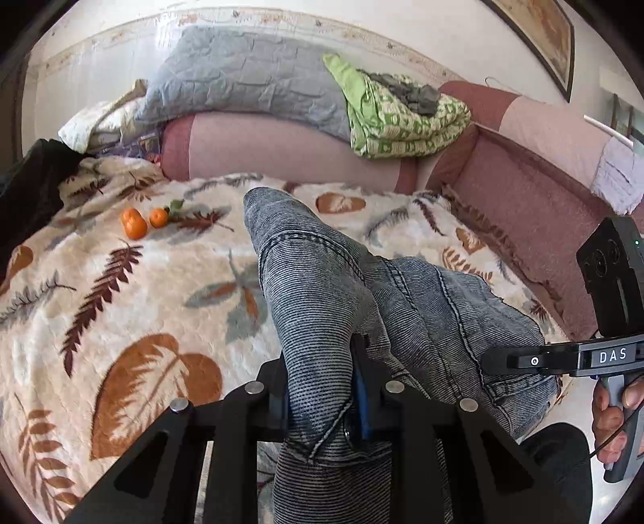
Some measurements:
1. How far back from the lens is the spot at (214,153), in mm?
536 millimetres
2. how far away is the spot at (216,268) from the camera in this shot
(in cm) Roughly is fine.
31 centimetres
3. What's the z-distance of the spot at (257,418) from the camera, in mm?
68 millimetres
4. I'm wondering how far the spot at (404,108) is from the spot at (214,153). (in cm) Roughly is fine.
52 centimetres
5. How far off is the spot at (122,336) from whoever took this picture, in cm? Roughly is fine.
19 centimetres
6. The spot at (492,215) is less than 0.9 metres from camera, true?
yes
